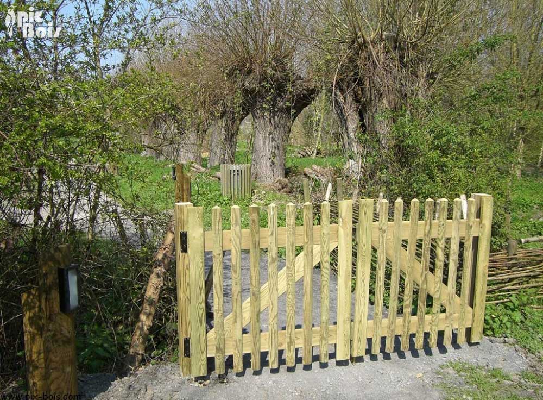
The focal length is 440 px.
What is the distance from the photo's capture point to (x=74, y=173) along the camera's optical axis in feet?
10.1

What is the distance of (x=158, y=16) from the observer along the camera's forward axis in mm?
4504

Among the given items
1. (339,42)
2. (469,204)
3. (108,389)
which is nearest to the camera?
(108,389)

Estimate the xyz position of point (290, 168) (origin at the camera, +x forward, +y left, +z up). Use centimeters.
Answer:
(1697, -74, 122)

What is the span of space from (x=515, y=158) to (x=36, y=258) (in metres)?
6.35

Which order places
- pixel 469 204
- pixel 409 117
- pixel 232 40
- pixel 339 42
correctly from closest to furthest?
pixel 469 204 → pixel 409 117 → pixel 339 42 → pixel 232 40

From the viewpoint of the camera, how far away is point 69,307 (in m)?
2.60

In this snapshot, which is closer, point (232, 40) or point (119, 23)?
point (119, 23)

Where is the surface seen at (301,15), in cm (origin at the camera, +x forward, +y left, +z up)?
(1127, -75, 470)

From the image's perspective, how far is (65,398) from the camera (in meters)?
2.79

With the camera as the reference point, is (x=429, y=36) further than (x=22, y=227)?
Yes

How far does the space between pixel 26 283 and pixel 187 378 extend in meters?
1.45

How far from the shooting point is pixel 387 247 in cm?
371

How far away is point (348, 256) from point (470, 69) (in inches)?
323

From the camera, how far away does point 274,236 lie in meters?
3.28

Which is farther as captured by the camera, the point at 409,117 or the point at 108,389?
the point at 409,117

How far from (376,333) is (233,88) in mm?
10314

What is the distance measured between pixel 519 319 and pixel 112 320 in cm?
394

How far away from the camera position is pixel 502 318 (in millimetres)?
4492

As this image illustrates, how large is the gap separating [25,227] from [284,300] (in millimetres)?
2805

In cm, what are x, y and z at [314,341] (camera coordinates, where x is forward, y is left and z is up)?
(356, -34, -113)

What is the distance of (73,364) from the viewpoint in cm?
283

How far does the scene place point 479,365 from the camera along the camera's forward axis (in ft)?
12.3
